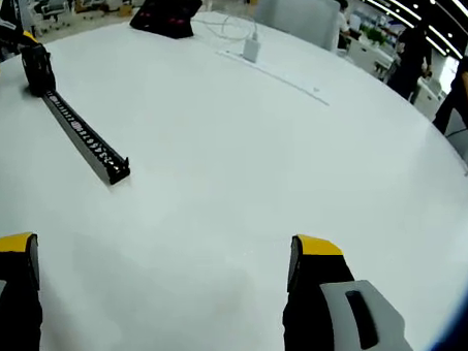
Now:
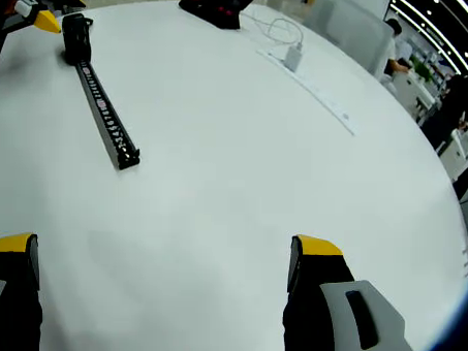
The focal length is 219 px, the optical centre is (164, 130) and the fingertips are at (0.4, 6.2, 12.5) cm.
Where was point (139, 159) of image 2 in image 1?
[129, 169]
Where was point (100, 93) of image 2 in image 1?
[73, 116]
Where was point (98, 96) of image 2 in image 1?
[71, 119]
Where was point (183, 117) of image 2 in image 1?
[160, 124]
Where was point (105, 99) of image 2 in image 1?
[80, 120]
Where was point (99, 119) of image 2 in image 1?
[78, 139]
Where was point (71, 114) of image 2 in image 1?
[47, 139]
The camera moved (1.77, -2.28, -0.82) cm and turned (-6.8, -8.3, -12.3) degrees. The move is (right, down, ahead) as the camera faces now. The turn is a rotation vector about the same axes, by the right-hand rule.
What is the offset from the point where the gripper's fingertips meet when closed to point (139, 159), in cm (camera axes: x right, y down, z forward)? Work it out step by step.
Same point in image 1: (129, 169)
Lens distortion: small
Corrected for the turn = (129, 169) rotated by (6.8, 8.3, 12.3) degrees = (157, 138)
Disparity in y = 138 - 159 = -21 px
Pixels from centre = 138 - 130 = 8 px
Depth = (focal length * move down - pixels from centre * move ahead) / disparity = (219 * (-2.28) - 8 * (-0.82)) / (-21) = (-499.32 - (-6.56)) / (-21) = -492.76 / (-21) = 23.5 cm
Right of the camera = (x - centre x) * depth / focal length = (139 - 164) * 23.5 / 219 = -2.7 cm
Down from the camera = (y - centre y) * depth / focal length = (159 - 130) * 23.5 / 219 = 3.1 cm
Offset = (right, down, depth) - fingertips = (-2.7, 3.1, 23.5) - (0.4, 6.2, 12.5) = (-3.1, -3.1, 11.0) cm
Between the fingers? no
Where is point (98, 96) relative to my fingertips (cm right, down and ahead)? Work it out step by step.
Same point in image 1: (71, 119)
Lens distortion: small
Corrected for the turn = (71, 119) rotated by (6.8, 8.3, 12.3) degrees = (112, 78)
Disparity in y = 78 - 96 = -18 px
Pixels from centre = 78 - 130 = -52 px
Depth = (focal length * move down - pixels from centre * move ahead) / disparity = (219 * (-2.28) - (-52) * (-0.82)) / (-18) = (-499.32 - 42.64) / (-18) = -541.96 / (-18) = 30.1 cm
Right of the camera ≈ -9.3 cm
Down from the camera ≈ -4.9 cm
Offset = (right, down, depth) - fingertips = (-9.3, -4.9, 30.1) - (0.4, 6.2, 12.5) = (-9.7, -11.1, 17.6) cm
Between the fingers? no
